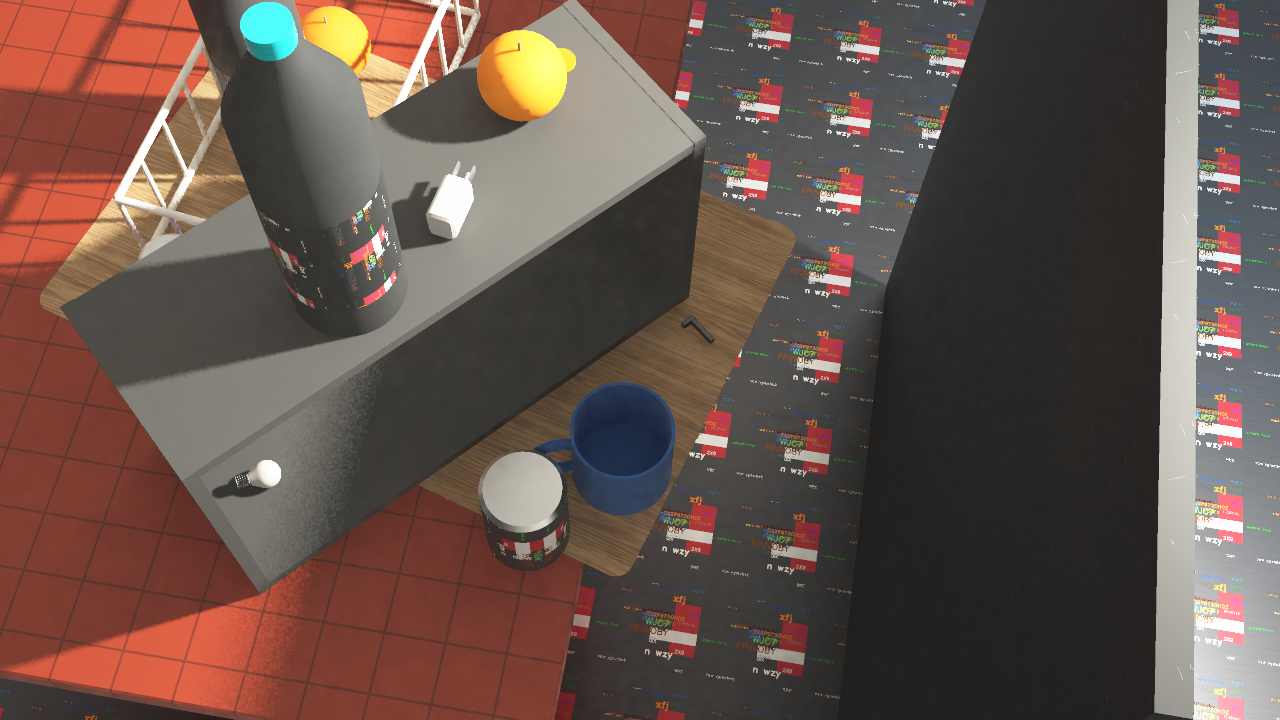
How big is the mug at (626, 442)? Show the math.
Physical span ≈ 10.8 cm
Edge pixels: (579, 491), (665, 403)
Span in pixels = √((665 - 579)² + (491 - 403)²) = 123 px
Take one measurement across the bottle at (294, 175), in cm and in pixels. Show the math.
Physical span ≈ 8.5 cm
Edge pixels: (250, 193), (375, 144)
Span in pixels = √((375 - 250)² + (193 - 144)²) = 134 px
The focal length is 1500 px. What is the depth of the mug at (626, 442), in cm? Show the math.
Depth = focal length · physical span / span in pixels = 1500 · 10.8 / 123 = 131.7 cm
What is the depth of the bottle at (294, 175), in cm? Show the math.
Depth = focal length · physical span / span in pixels = 1500 · 8.5 / 134 = 95.1 cm
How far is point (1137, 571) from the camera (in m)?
0.835
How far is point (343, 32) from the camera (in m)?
1.491
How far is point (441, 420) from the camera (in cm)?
137.1
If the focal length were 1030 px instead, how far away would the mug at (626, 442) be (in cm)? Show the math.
Depth = focal length · physical span / span in pixels = 1030 · 10.8 / 123 = 90.4 cm
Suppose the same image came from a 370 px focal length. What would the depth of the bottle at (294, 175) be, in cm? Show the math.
Depth = focal length · physical span / span in pixels = 370 · 8.5 / 134 = 23.5 cm
